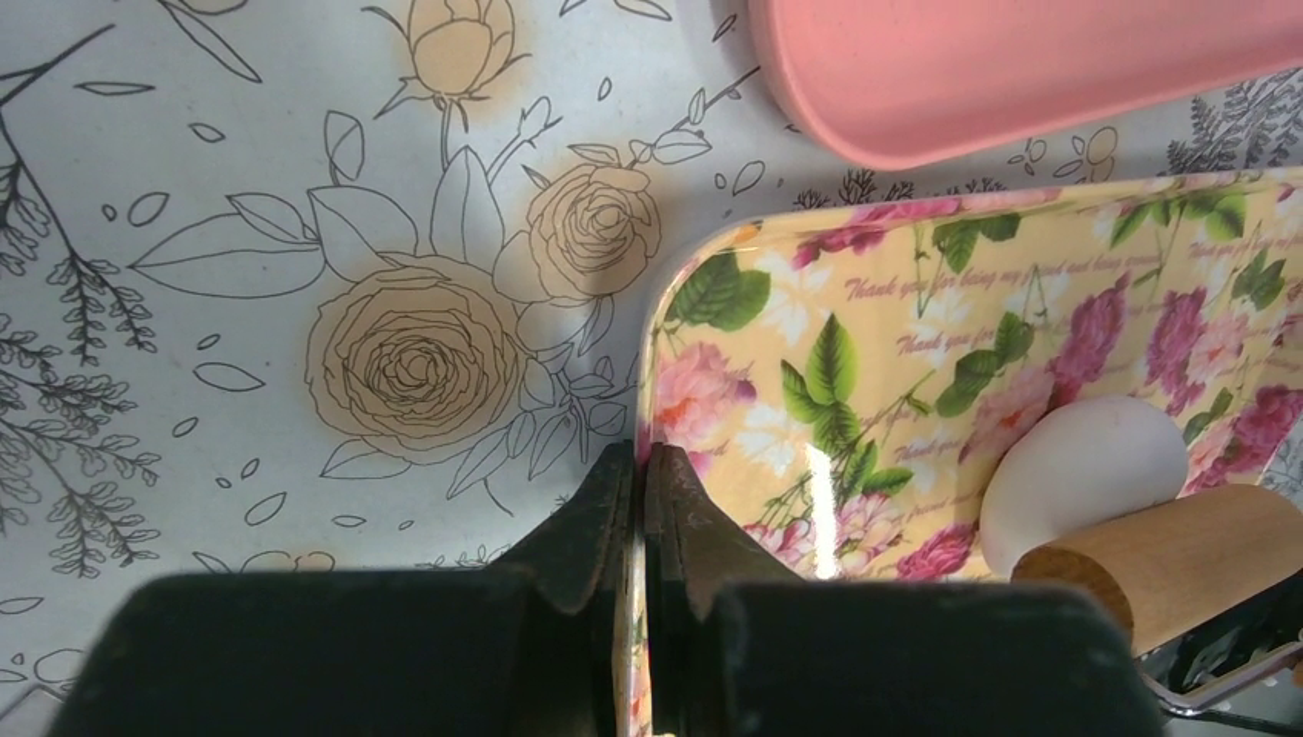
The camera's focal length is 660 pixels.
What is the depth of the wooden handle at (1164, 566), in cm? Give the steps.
Real span ≈ 3.3 cm
Edges: (1145, 510), (1187, 630)
Apparent span = sqrt((1187 - 1145)^2 + (630 - 510)^2) = 127 px
Depth = focal length * real span / apparent span = 660 * 3.3 / 127 = 17.1 cm
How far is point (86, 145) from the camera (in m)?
0.089
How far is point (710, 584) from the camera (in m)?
0.072
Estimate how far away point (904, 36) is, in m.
0.130
